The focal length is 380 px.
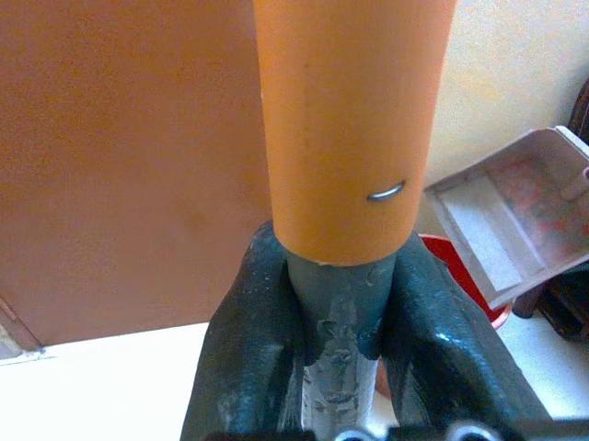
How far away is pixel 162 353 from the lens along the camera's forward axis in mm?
905

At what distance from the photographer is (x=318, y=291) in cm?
6.9

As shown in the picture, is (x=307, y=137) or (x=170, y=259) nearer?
(x=307, y=137)

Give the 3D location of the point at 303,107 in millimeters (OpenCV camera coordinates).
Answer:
(1, -20, 68)

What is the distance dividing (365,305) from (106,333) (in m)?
1.19

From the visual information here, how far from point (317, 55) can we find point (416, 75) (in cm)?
1.7

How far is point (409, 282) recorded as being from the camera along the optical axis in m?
0.07

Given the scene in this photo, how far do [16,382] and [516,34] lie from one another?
1.30 metres

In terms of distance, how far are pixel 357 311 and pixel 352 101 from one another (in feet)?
0.12

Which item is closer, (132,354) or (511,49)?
(511,49)

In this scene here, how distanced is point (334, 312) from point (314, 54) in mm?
46

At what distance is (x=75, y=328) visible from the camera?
1.03 metres

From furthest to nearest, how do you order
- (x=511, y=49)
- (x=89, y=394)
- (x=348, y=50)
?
(x=89, y=394) > (x=511, y=49) > (x=348, y=50)

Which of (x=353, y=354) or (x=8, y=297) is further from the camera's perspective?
(x=8, y=297)

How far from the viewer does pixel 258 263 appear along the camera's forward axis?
73 millimetres

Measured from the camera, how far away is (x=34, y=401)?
86.2cm

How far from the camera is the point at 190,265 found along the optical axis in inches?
36.40

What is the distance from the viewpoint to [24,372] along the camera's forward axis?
0.91 metres

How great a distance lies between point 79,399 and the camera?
858mm

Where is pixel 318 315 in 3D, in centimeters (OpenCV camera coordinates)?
(0.4, 1.9, 7.3)

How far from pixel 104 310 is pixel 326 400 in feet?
3.49

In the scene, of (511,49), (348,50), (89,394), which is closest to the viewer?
(348,50)

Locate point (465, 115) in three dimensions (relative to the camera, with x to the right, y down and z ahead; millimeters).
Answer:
(340, -212, 758)
